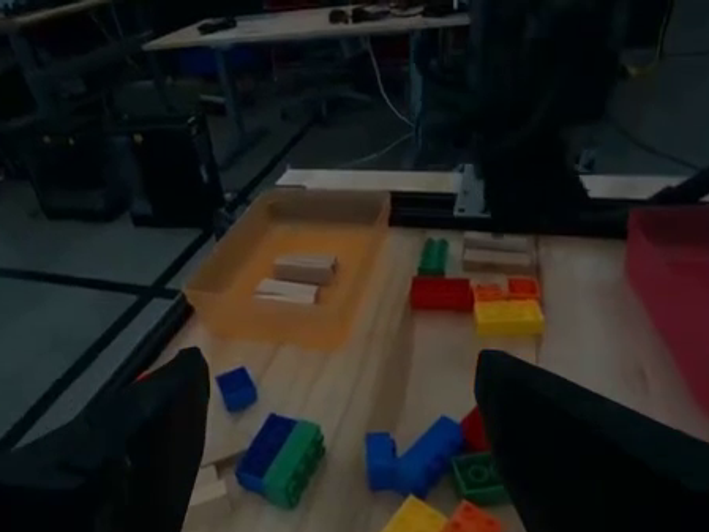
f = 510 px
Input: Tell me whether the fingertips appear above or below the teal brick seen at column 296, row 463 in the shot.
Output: above
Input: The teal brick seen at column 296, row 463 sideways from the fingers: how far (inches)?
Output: 0.7 inches left
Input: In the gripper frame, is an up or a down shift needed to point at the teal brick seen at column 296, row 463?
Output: down
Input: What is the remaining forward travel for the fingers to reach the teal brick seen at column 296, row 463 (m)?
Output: ~0.231 meters
